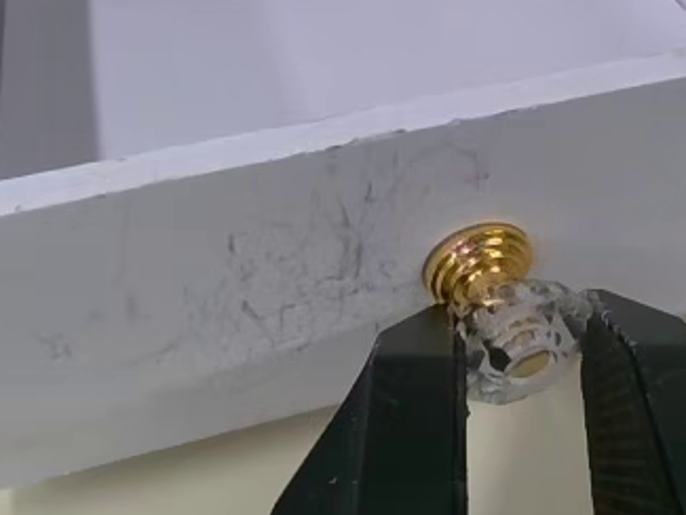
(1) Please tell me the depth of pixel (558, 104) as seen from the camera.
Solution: That's 81 mm.
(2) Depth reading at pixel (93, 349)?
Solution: Around 96 mm.
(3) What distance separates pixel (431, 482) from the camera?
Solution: 64 mm from the camera.
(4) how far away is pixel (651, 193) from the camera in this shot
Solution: It's 94 mm away.
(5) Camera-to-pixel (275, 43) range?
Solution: About 170 mm from the camera.
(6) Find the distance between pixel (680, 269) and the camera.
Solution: The depth is 107 mm.
